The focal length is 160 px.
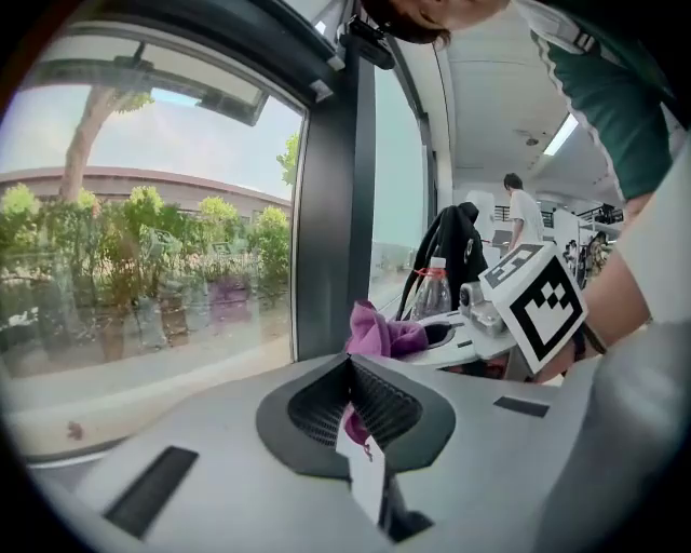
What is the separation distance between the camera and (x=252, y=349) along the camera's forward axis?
0.25 meters

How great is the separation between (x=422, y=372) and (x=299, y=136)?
412 millimetres

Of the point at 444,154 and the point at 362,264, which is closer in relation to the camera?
the point at 362,264

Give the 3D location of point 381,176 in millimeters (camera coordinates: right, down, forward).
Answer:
(156, -438, 649)

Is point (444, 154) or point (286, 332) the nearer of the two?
point (286, 332)

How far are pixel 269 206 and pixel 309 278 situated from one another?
145mm

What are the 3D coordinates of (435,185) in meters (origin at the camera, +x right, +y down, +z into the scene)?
(1.459, -1.479, 2.278)

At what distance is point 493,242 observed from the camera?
3.530ft

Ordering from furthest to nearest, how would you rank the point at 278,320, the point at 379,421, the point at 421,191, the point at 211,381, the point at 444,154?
the point at 444,154 → the point at 421,191 → the point at 278,320 → the point at 211,381 → the point at 379,421

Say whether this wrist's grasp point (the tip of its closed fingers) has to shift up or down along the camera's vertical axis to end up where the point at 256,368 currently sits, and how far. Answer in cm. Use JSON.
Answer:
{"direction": "down", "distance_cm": 12.2}

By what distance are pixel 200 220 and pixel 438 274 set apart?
1.401 ft

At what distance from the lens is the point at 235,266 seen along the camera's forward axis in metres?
0.22

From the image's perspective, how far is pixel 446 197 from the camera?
223.4 cm

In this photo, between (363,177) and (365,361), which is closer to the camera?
(365,361)

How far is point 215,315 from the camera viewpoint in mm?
201

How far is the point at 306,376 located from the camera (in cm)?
7.5

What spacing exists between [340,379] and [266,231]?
0.26 metres

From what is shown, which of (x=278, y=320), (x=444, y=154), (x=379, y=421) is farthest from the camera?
(x=444, y=154)

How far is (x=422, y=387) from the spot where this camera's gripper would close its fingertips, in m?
0.06

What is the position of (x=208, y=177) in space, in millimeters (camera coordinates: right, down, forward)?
(-195, -139, 170)

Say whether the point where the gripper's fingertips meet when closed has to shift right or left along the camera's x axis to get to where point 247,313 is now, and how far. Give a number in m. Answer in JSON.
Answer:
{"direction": "left", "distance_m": 0.173}

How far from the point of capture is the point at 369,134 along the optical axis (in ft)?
0.78

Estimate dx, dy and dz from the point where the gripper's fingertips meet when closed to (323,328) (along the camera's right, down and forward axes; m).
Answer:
(-0.047, 0.037, 0.157)

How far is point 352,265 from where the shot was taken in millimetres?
242

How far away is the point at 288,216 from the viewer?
0.949 feet

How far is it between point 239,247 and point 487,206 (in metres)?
1.67

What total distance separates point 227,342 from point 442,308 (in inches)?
16.01
